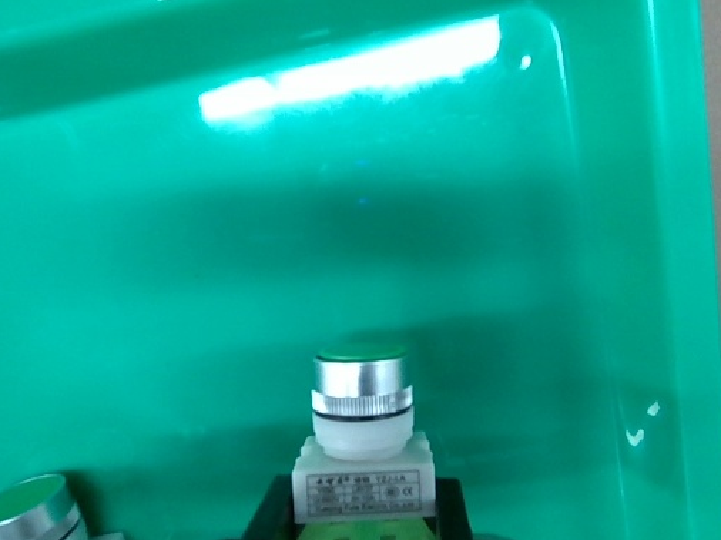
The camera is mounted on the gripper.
Question: What distance separates the spot at pixel 268,174 from the camera?
Answer: 171 millimeters or so.

Question: What distance separates the spot at pixel 660,503 from the camera?
Answer: 170 millimeters or so.

Question: What distance separates the spot at pixel 73,171 from the camera?
Answer: 172 millimeters or so.

Question: What distance separates the spot at pixel 19,346 from the camera?
Answer: 186 millimeters or so.

Question: What distance separates the spot at pixel 667,371 from the camera?
Answer: 152 millimeters or so.

